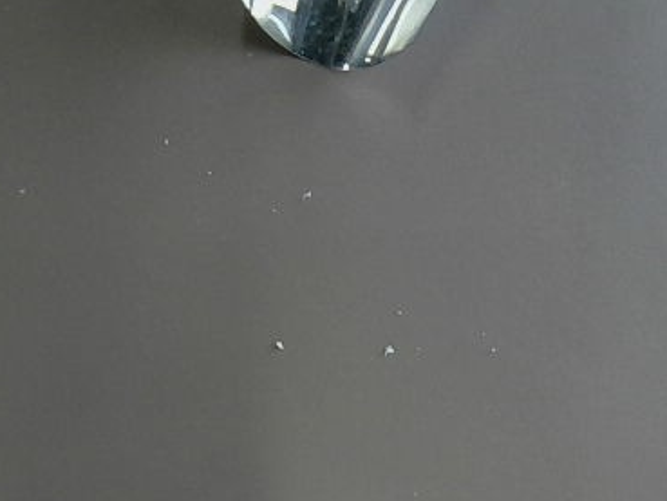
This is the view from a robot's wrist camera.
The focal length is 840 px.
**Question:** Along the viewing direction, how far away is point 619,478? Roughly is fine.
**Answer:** 295 mm.

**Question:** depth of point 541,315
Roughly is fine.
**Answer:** 301 mm.

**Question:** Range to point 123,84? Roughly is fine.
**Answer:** 315 mm.

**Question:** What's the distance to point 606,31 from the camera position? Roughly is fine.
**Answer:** 305 mm.

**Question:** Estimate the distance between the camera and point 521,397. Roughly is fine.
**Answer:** 299 mm.

